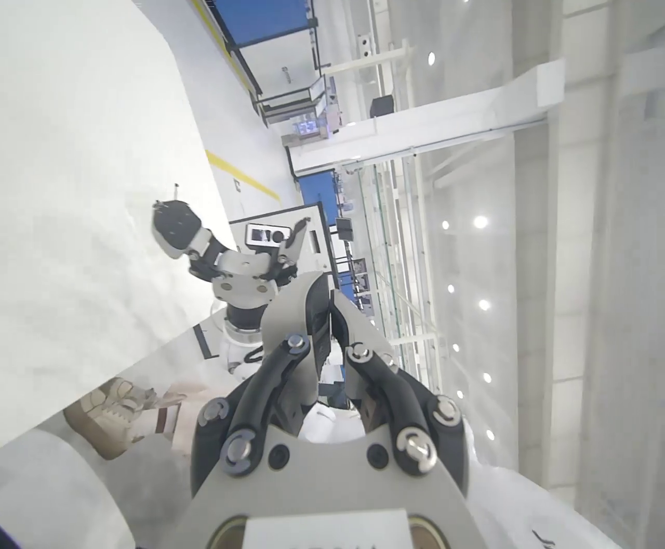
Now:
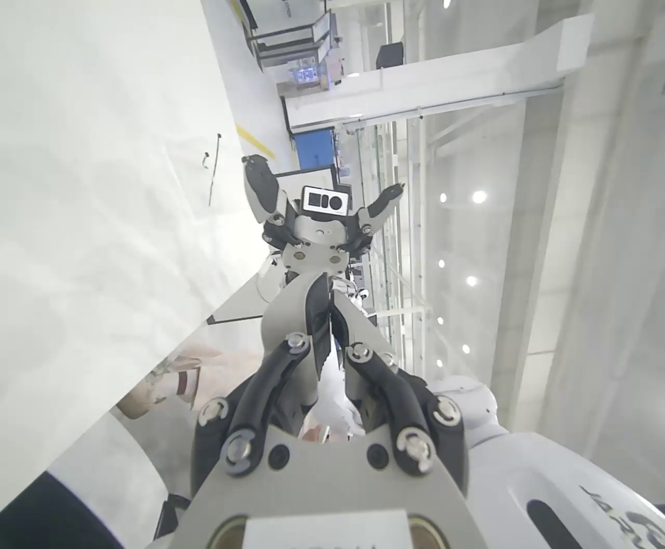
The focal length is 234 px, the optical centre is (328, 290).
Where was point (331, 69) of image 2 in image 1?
[331, 121]
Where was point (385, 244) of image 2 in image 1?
[391, 271]
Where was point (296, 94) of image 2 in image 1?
[299, 144]
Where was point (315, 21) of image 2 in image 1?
[311, 84]
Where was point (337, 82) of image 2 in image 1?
[335, 131]
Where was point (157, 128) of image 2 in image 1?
[115, 183]
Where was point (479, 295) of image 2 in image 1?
[493, 319]
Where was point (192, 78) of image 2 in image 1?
[163, 140]
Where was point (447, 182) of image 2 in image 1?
[448, 210]
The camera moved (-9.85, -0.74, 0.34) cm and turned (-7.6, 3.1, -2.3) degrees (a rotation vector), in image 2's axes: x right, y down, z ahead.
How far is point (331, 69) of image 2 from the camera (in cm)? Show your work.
Same point in image 1: (331, 121)
Lens distortion: small
Without the rotation = (331, 121) rotated by (7.6, -3.1, 2.3) degrees = (326, 68)
Parallax in x = 326 - 331 = -5 px, too small to triangulate
Depth ≈ 359.8 cm
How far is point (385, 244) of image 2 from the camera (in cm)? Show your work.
Same point in image 1: (391, 271)
Lens distortion: small
Without the rotation = (391, 271) rotated by (7.6, -3.1, 2.3) degrees = (380, 242)
Parallax in x = 380 - 385 = -5 px, too small to triangulate
Depth ≈ 524.2 cm
